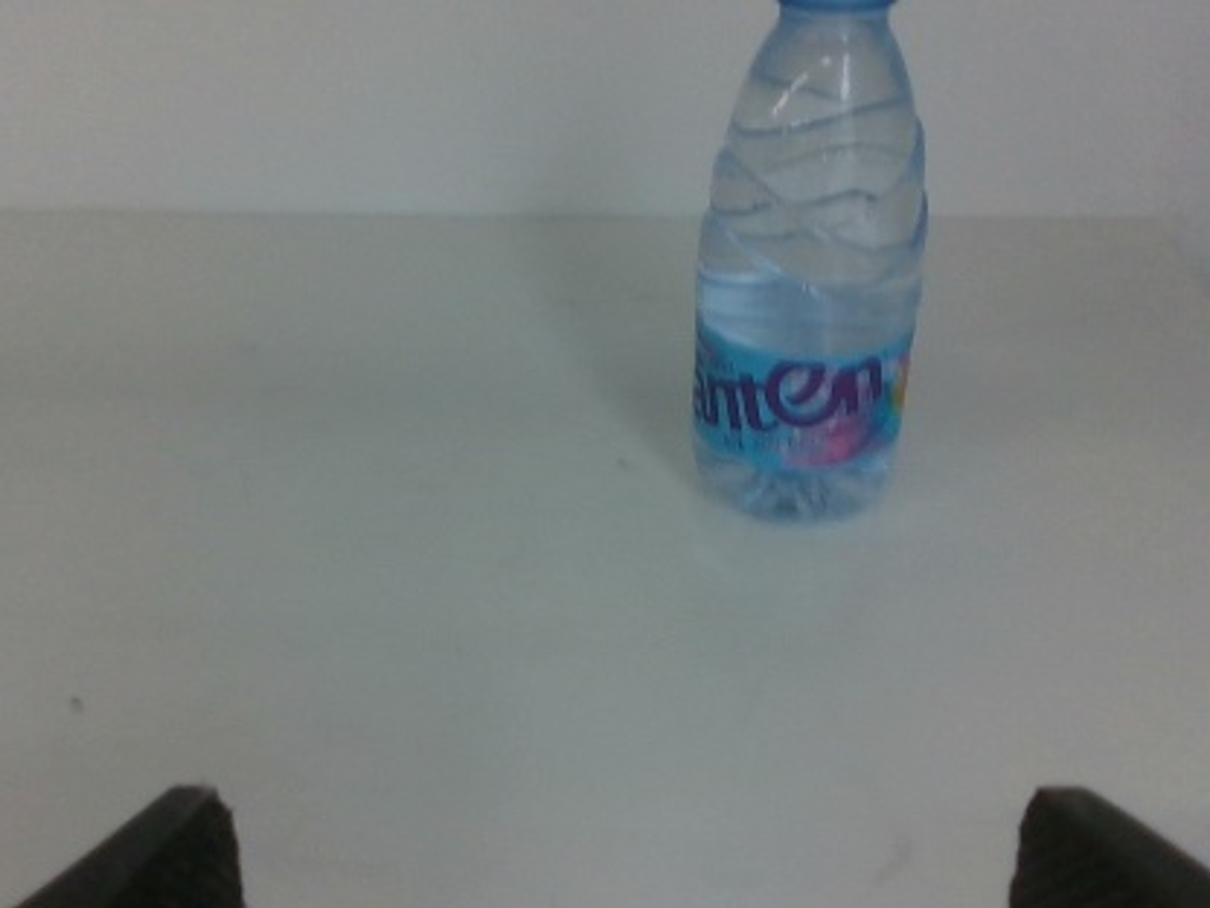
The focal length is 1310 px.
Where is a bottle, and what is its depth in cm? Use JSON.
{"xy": [812, 228], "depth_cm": 35.5}
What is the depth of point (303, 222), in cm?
61.7
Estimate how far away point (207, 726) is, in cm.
34.3
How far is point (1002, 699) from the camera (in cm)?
34.3
